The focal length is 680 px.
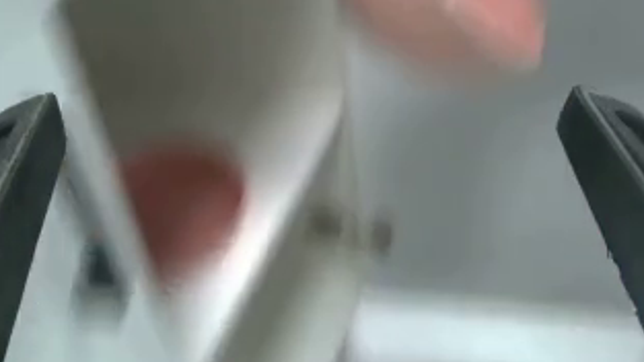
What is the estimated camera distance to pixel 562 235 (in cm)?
80.9

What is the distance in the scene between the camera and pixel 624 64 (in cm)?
65.4

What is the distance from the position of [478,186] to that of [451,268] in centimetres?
14.4

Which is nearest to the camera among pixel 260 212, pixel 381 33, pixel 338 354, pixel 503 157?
pixel 381 33

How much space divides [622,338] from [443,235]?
0.33 m

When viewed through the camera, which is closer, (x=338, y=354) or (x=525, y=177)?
(x=525, y=177)

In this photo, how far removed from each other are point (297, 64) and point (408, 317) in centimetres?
45.8

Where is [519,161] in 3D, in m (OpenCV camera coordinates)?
(0.213, -0.023, 0.751)

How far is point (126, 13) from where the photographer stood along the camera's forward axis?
0.77 m

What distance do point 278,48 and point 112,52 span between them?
23.3 centimetres

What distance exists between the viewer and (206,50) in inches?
30.09

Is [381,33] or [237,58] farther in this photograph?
[237,58]

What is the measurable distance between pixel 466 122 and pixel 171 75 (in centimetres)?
33.3

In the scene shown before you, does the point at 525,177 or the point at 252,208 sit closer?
the point at 252,208

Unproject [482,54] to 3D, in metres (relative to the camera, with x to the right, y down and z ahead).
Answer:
(0.093, -0.074, 0.396)

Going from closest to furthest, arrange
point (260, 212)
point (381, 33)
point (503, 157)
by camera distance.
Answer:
point (381, 33)
point (260, 212)
point (503, 157)

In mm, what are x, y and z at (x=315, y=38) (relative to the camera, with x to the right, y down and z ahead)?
(-6, -150, 699)

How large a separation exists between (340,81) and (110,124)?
0.25 metres

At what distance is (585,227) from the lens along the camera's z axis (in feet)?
2.60

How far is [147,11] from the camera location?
757mm

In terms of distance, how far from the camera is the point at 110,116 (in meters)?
0.71

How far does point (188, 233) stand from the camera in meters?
0.56

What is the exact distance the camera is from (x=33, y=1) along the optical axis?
240 millimetres
